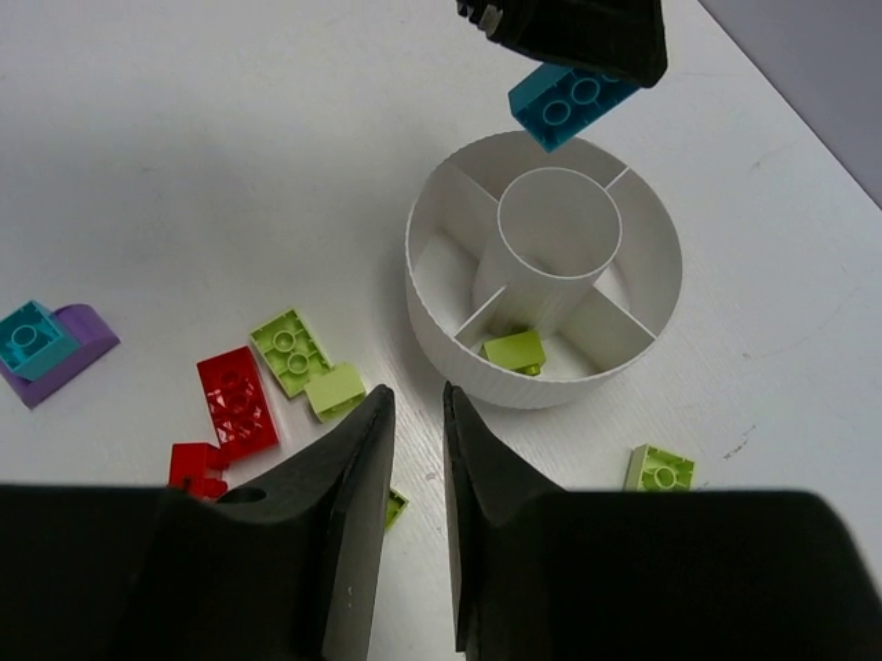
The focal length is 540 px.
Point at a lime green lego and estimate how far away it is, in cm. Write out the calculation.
Position in the image: (283, 340)
Edge pixels: (269, 366), (313, 338)
Size in pixels = √((313 - 269)² + (366 - 338)²) = 52 px
Actual size ≈ 3.2 cm
Depth = focal length · actual size / size in pixels = 540 · 3.2 / 52 = 33.2 cm
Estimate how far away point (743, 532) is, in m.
0.033
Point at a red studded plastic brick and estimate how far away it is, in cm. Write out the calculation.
Position in the image: (230, 379)
Edge pixels: (222, 354), (252, 453)
Size in pixels = √((252 - 222)² + (453 - 354)²) = 103 px
Actual size ≈ 6.3 cm
Depth = focal length · actual size / size in pixels = 540 · 6.3 / 103 = 33.0 cm
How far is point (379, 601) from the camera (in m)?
0.305
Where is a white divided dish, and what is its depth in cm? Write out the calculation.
Position in the image: (556, 244)
Edge pixels: (407, 270), (681, 270)
Size in pixels = 681 - 407 = 274 px
Actual size ≈ 16.2 cm
Depth = focal length · actual size / size in pixels = 540 · 16.2 / 274 = 31.9 cm
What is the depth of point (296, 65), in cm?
43.0
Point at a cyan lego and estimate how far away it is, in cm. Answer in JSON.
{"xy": [558, 99], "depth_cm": 24.8}
